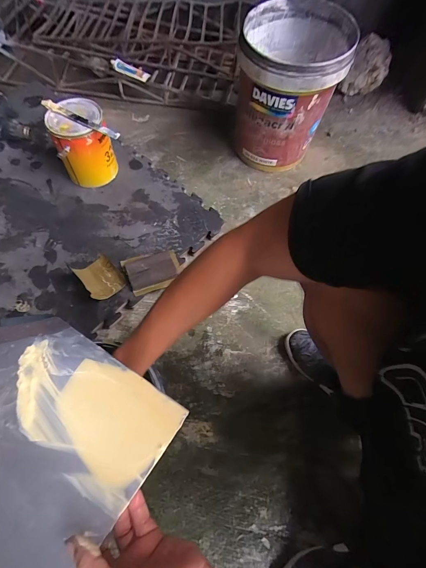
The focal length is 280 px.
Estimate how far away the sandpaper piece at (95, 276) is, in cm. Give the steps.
Edge pixels: (72, 268), (125, 284)
Physical span ≈ 15.1 cm
Span in pixels = √((125 − 72)² + (284 − 268)²) = 55 px
Depth = focal length × physical span ÷ span in pixels = 280 × 15.1 ÷ 55 = 76.9 cm
